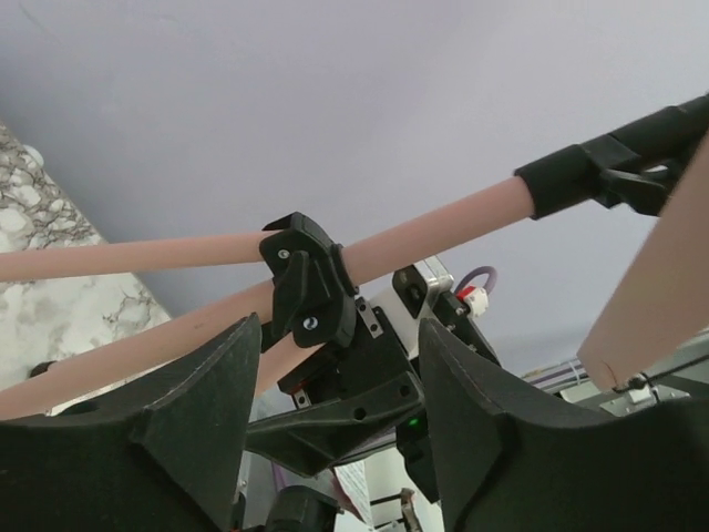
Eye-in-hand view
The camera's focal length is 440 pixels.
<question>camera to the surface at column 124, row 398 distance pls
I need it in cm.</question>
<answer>It's about 8.0 cm away.</answer>
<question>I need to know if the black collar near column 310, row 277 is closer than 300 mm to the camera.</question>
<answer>yes</answer>
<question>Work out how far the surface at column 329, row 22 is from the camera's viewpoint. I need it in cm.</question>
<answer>It's 46.1 cm away.</answer>
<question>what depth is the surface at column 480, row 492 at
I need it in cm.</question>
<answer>Estimated at 7.4 cm.</answer>
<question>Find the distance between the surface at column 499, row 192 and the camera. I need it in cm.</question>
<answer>It's roughly 18.3 cm from the lens.</answer>
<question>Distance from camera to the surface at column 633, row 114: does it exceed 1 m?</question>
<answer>no</answer>
